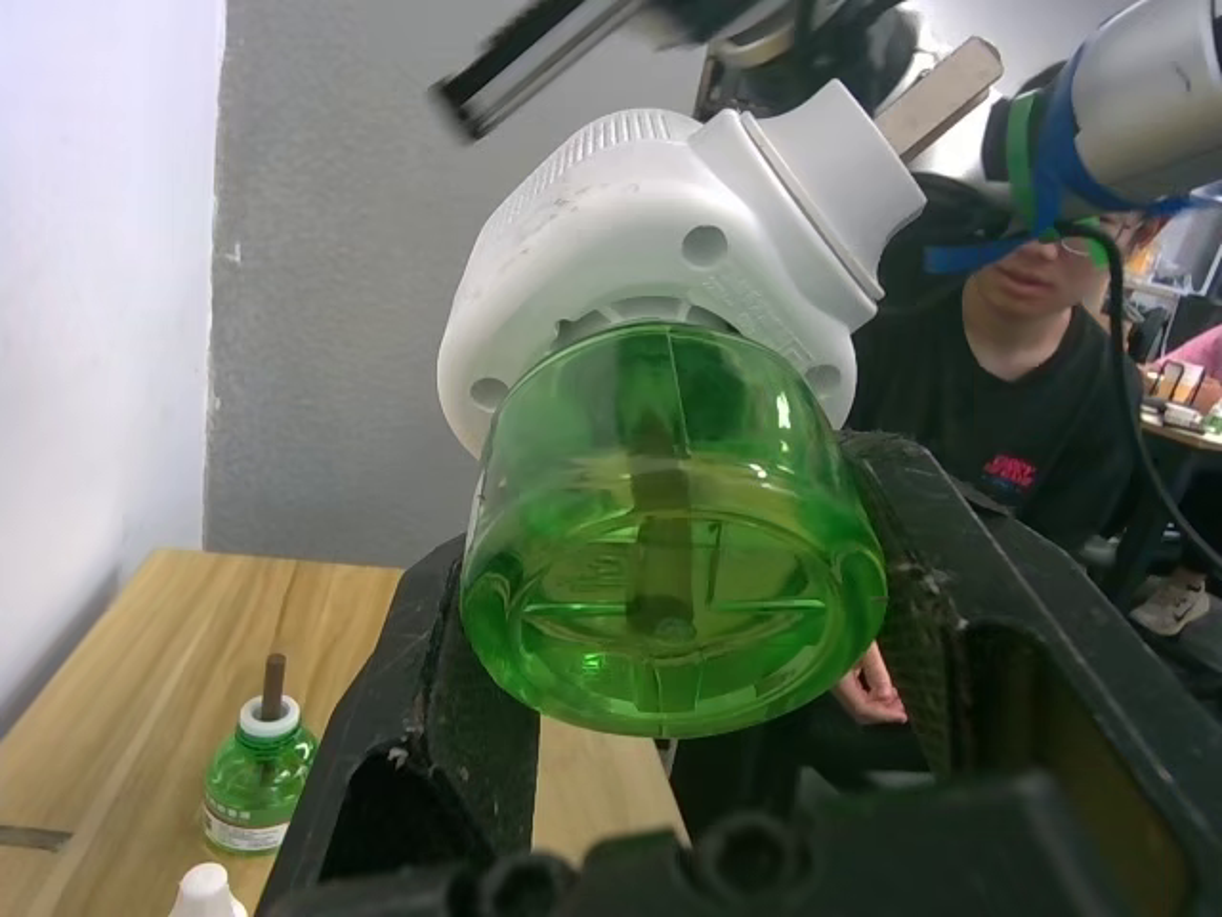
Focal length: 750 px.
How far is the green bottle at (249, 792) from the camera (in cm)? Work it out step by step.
Actual size ≈ 5.6 cm
Endpoints: (226, 851), (288, 697)
Apparent size = √((288 − 226)² + (851 − 697)²) = 166 px
Distance from the camera = focal length × actual size / apparent size = 750 × 5.6 / 166 = 25.3 cm
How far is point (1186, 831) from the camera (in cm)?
5.8
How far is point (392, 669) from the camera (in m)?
0.071
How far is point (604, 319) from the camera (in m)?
0.096
